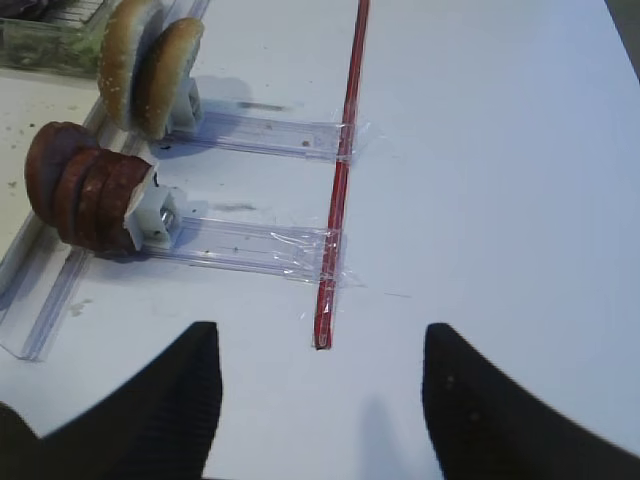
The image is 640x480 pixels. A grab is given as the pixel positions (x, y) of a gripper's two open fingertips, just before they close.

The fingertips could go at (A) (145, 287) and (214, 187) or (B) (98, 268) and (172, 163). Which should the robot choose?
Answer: B

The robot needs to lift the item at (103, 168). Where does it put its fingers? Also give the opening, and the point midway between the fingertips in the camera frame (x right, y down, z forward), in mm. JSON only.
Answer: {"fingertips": [[59, 245], [152, 154]], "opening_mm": 82, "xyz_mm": [-131, -17, 302]}

